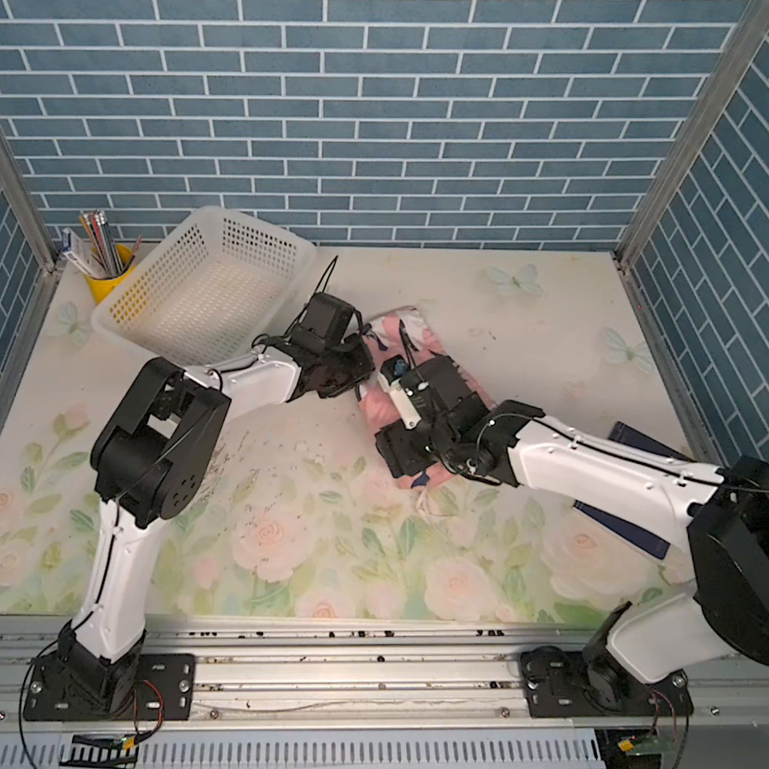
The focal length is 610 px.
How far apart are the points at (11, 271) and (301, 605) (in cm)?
79.5
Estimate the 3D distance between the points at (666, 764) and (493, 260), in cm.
82.5
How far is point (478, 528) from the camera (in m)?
0.884
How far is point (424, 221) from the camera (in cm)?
121.1
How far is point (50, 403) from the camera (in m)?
1.012
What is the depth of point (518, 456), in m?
0.597
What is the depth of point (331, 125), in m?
1.043
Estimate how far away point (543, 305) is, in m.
1.160
